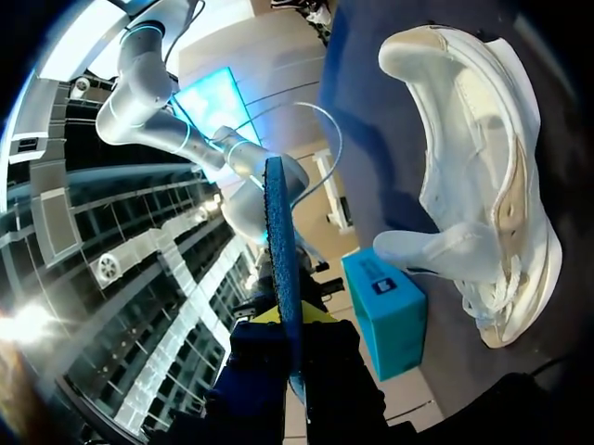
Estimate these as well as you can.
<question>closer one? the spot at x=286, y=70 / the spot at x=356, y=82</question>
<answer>spot at x=356, y=82</answer>
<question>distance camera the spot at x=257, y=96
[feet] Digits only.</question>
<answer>5.8</answer>
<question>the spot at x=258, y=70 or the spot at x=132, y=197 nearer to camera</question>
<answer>spot at x=258, y=70</answer>
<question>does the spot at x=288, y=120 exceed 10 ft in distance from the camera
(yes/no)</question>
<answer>no</answer>
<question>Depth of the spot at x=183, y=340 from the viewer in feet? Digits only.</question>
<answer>10.9</answer>
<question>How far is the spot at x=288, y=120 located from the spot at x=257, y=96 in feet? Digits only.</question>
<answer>1.4</answer>
